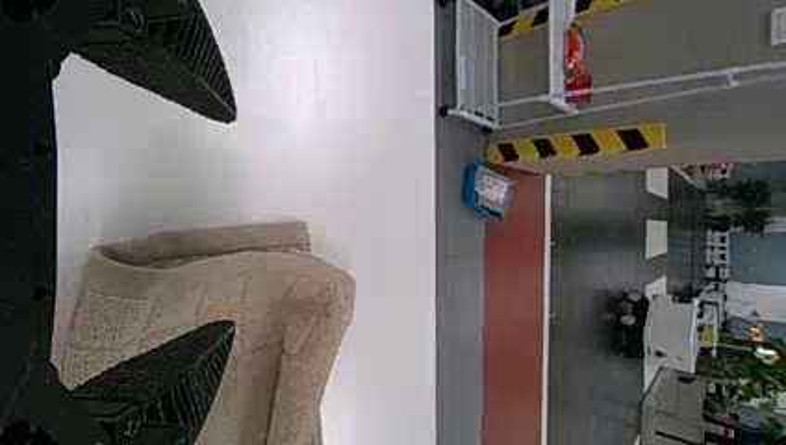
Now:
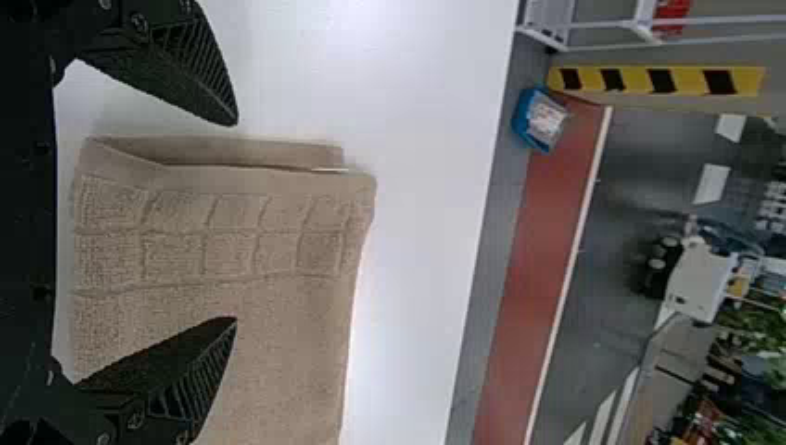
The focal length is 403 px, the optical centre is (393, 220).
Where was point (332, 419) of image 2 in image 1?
out of view
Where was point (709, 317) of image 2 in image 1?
[691, 368]
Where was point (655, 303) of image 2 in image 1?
[638, 363]
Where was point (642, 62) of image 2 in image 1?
[565, 129]
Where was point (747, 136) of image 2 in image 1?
[674, 193]
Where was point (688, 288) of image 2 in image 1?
[663, 341]
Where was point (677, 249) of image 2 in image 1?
[643, 302]
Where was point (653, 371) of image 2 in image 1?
[654, 438]
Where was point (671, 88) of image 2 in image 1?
[595, 148]
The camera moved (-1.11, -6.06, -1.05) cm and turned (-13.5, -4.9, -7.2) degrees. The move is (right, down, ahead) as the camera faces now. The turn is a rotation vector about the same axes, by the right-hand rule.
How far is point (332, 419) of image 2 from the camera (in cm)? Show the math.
In image 1: out of view, so can't triangulate
Depth by eye ≈ 31.8 cm
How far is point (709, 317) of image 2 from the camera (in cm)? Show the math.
In image 1: (691, 368)
Lens distortion: small
Corrected for the turn = (691, 368) rotated by (13.5, 4.9, 7.2) degrees = (709, 311)
Shift in y = 311 - 317 = -6 px, too small to triangulate
Depth by eye ≈ 393.8 cm
